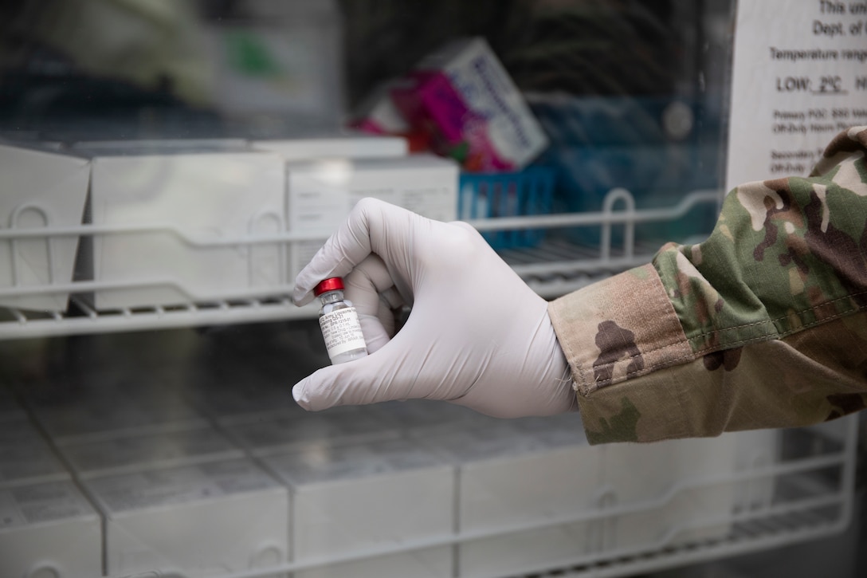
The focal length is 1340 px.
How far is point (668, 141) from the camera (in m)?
0.848
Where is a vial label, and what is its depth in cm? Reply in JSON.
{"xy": [342, 332], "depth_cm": 60.8}
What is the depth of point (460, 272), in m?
0.626
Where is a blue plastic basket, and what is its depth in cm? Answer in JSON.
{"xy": [508, 202], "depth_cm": 83.9}
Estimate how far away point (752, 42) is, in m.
0.724
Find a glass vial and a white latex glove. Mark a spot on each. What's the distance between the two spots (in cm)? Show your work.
Glass vial: pixel (339, 323), depth ≈ 60.9 cm
White latex glove: pixel (443, 321), depth ≈ 62.4 cm
Offset across the image ≈ 4.7 cm
Depth offset = 62.4 − 60.9 = 1.5 cm
Straight-line distance = √(offset across the image² + depth offset²) = √(4.7² + 1.5²) = 4.9 cm
